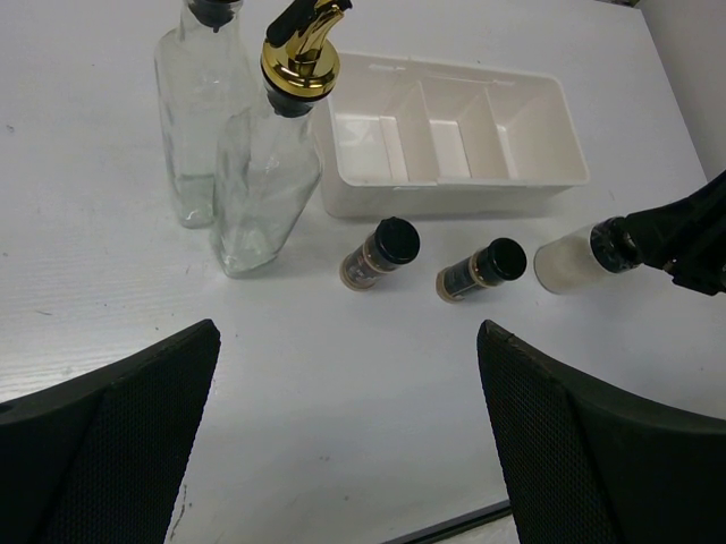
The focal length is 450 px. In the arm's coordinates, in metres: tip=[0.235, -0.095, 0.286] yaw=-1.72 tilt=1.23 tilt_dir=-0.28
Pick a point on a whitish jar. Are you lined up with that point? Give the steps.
Whitish jar: at (564, 261)
Going straight down, the gripper lands at: (246, 386)
Offset right in the picture ≈ 0.331 m
Offset up in the picture ≈ 0.146 m
Picture right, in the arm's axes = (cos(yaw), sin(yaw)) = (cos(-1.72), sin(-1.72)) = (-0.149, -0.989)
Picture up, in the arm's axes = (-sin(yaw), cos(yaw)) = (0.989, -0.149)
Move = offset right × picture right + offset up × picture up = 0.331 × (-0.149, -0.989) + 0.146 × (0.989, -0.149) = (0.095, -0.349) m
New position = tip + move = (0.235, -0.095) + (0.095, -0.349) = (0.330, -0.444) m
Length of the move = √(0.095² + (-0.349)²) = 0.362 m
Lined up (within 0.02 m)? 0.362 ≥ 0.02, so no
